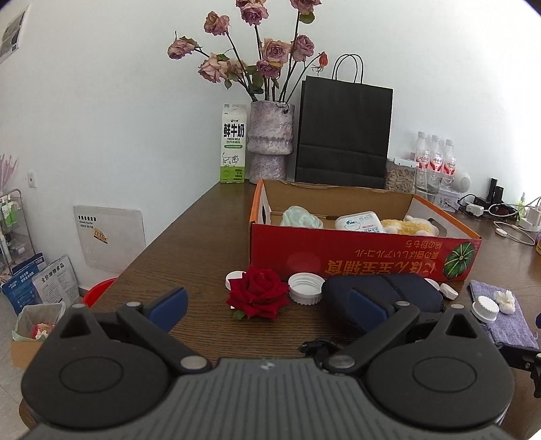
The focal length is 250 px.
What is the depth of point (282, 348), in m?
0.200
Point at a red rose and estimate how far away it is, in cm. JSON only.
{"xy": [258, 293], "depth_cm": 22.7}
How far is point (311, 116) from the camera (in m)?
0.636
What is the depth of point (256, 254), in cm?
27.6
